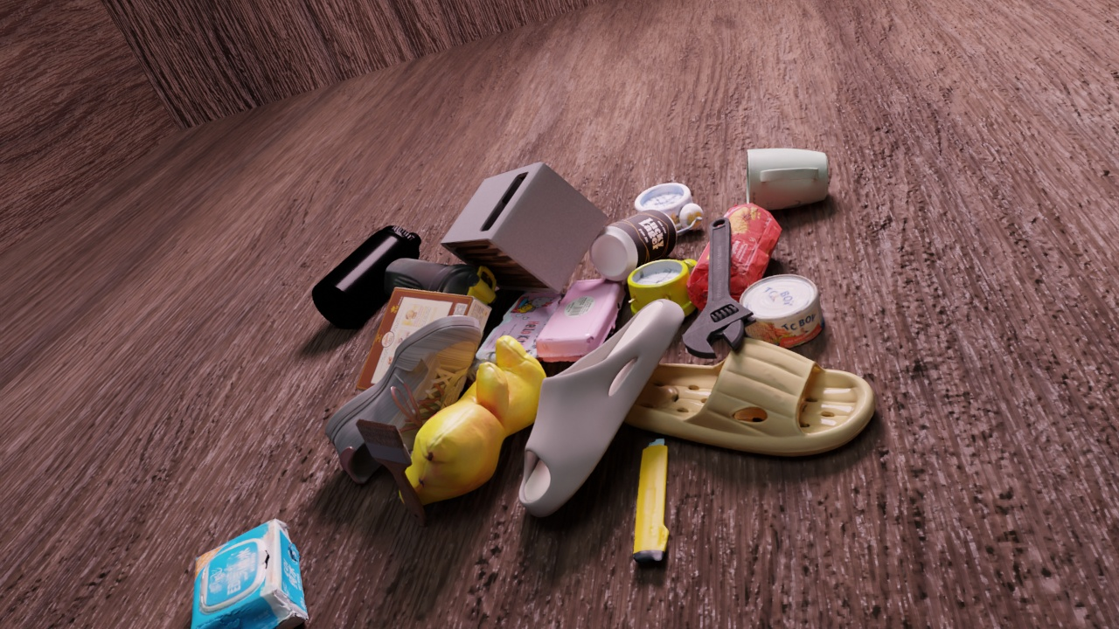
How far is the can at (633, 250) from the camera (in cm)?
105.8
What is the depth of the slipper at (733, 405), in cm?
77.8
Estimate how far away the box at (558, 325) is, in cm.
99.0
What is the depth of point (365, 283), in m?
1.238
